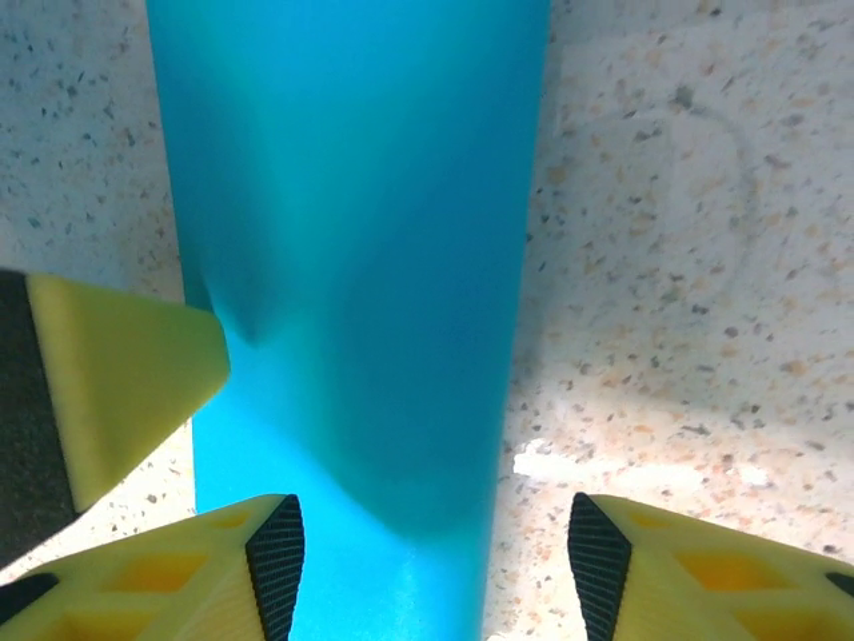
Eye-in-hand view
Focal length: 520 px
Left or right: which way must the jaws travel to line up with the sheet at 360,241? left
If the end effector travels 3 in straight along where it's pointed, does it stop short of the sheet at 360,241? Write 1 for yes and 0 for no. 0
